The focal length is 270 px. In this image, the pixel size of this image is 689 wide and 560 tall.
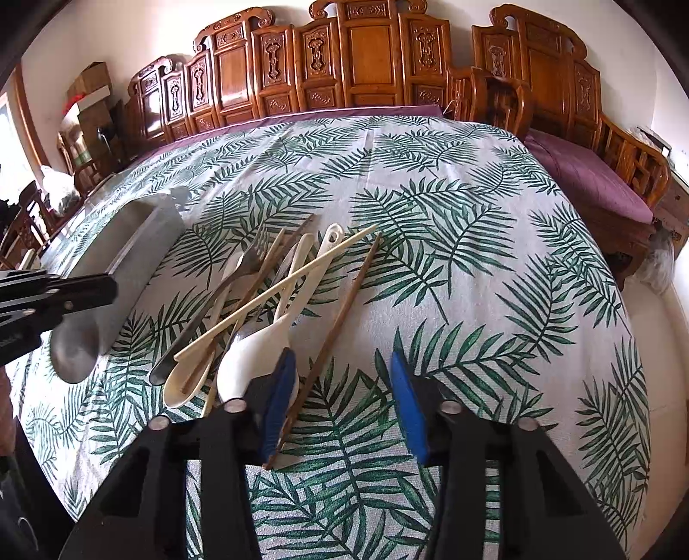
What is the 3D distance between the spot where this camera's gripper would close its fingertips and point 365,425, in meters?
0.045

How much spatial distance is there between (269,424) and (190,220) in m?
0.319

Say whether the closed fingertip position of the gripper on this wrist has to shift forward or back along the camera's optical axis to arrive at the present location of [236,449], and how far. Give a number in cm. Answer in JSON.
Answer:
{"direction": "back", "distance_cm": 7.1}

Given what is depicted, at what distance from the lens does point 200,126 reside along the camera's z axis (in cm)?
113.8

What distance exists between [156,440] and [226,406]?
0.027 metres

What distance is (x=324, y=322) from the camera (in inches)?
7.38

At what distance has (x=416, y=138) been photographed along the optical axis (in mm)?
389

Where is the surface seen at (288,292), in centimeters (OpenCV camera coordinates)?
(-4.1, 0.1, 19.4)

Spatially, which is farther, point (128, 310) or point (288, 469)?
point (128, 310)

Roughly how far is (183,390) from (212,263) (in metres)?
0.135

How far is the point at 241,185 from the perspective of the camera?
1.116 ft

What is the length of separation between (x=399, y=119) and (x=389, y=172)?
25.8 centimetres

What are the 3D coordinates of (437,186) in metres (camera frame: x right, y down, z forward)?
(0.112, -0.124, 0.284)

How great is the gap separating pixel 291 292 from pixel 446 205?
0.186 m

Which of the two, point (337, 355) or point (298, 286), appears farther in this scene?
point (298, 286)

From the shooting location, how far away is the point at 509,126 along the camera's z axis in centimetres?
54.5

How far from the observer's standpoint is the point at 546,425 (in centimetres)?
11.6

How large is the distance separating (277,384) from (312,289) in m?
0.117

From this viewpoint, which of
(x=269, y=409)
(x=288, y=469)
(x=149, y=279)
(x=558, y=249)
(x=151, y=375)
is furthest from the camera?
(x=149, y=279)

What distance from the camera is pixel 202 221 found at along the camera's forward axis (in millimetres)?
295

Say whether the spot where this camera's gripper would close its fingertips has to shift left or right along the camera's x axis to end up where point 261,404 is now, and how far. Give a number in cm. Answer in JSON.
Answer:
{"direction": "left", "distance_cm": 2.8}

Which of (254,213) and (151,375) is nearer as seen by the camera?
(151,375)

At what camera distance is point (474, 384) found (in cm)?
14.5

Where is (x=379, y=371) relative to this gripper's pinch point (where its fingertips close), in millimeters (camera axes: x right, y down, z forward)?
(22, 14, 31)

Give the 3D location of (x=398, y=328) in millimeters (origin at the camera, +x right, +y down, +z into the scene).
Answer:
(38, 26, 178)

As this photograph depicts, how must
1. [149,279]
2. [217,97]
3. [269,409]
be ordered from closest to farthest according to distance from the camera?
[269,409] < [149,279] < [217,97]

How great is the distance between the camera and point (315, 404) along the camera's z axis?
5.95 inches
